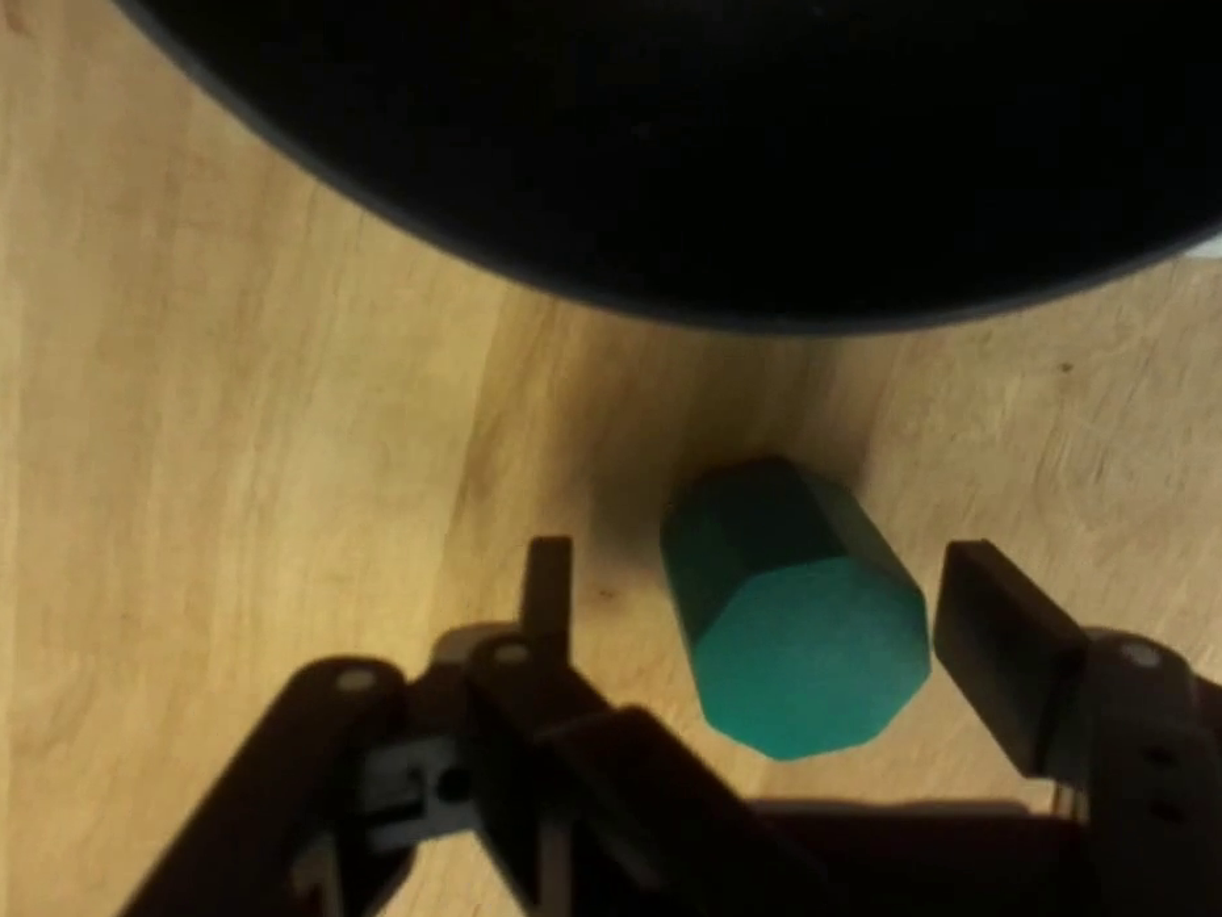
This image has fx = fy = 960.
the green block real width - 3.6 cm.
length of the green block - 5.1 cm.
